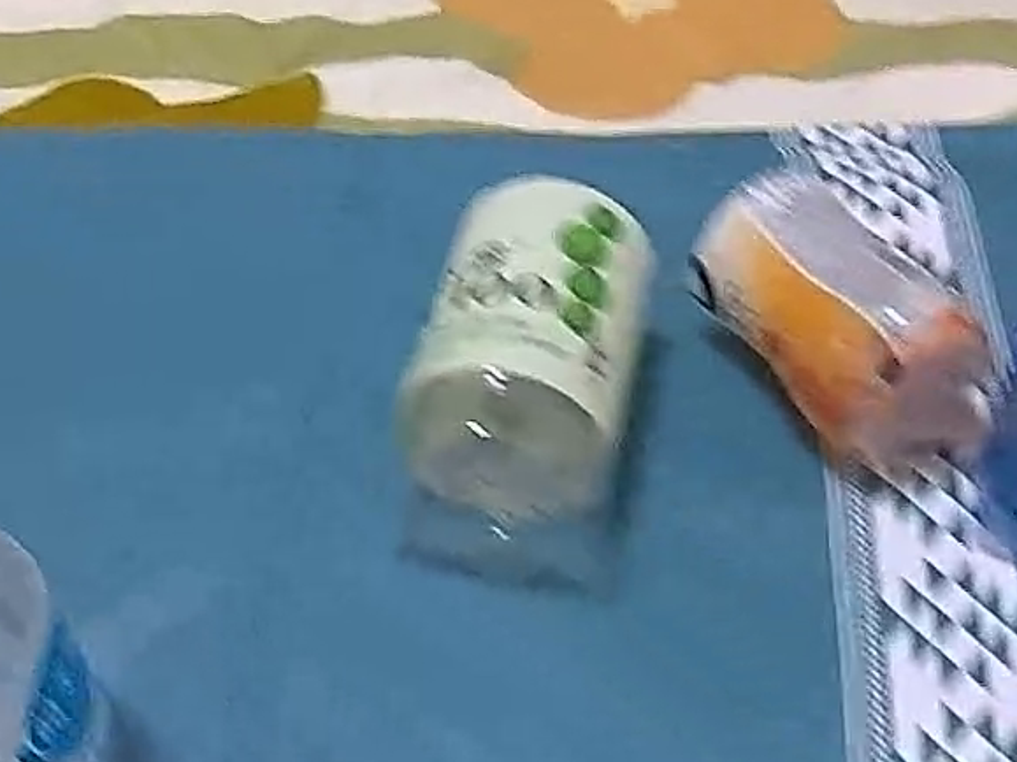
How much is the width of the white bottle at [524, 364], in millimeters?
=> approximately 59 millimeters
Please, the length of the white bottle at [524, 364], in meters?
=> approximately 0.10 meters
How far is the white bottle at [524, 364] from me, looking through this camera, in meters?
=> approximately 0.34 meters
